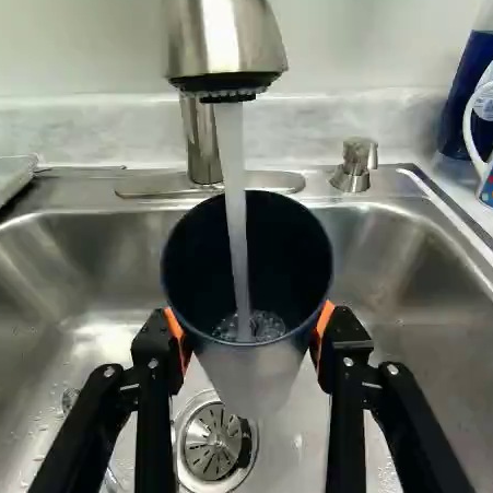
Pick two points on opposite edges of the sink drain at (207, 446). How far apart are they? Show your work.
Physical span ≈ 10.9 cm
Edge pixels: (176, 420), (245, 479)
Span in the image = sqrt((245 - 176)^2 + (479 - 420)^2) = 91 px
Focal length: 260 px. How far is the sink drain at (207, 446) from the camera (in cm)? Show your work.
Depth = focal length * physical span / span in the image = 260 * 10.9 / 91 = 31.1 cm
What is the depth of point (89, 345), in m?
0.388
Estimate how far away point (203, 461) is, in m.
0.311
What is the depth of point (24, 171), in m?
0.343
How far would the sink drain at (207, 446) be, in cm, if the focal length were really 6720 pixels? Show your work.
Depth = focal length * physical span / span in the image = 6720 * 10.9 / 91 = 804.9 cm
